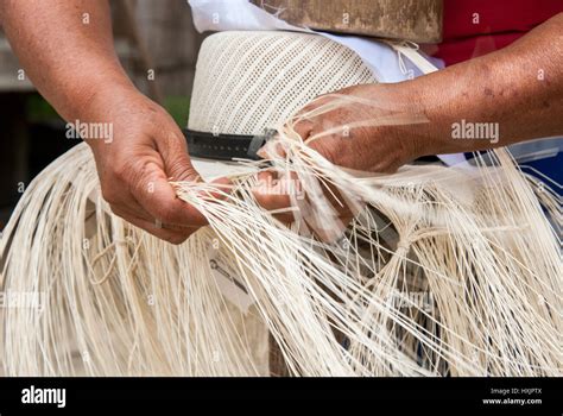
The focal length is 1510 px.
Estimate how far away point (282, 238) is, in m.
1.457
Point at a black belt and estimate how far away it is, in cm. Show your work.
Position in the image: (225, 145)
Edges: (188, 144), (263, 145)
Apparent span = sqrt((263 - 188)^2 + (145 - 144)^2) = 75 px
Real span: about 7.5 cm
Distance from the camera = focal length * real span / apparent span = 1510 * 7.5 / 75 = 151.0 cm
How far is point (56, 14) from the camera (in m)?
1.571
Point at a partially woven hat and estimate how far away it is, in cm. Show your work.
Position in the image: (266, 79)
Edges: (193, 95), (359, 57)
Apparent span = sqrt((359 - 193)^2 + (95 - 57)^2) = 170 px
Real span: about 17.0 cm
Distance from the camera = focal length * real span / apparent span = 1510 * 17.0 / 170 = 151.0 cm
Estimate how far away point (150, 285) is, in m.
1.615
